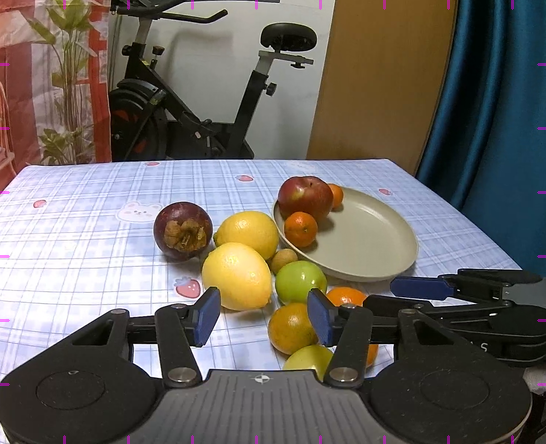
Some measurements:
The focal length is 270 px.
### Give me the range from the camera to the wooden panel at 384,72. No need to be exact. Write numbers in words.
fifty-six centimetres

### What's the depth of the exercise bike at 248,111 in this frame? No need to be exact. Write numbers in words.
ninety-nine centimetres

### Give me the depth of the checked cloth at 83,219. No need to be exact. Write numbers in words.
thirty-one centimetres

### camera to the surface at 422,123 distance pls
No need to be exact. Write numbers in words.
sixty-one centimetres

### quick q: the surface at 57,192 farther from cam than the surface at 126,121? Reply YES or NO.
NO

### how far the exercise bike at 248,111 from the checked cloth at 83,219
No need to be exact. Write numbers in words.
eighty-two centimetres

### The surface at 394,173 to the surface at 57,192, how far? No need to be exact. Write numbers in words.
sixty-eight centimetres

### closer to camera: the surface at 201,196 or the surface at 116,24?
the surface at 201,196

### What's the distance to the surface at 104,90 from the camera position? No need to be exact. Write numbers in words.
eighty-seven centimetres

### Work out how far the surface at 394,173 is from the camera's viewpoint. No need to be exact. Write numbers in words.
fifty-nine centimetres

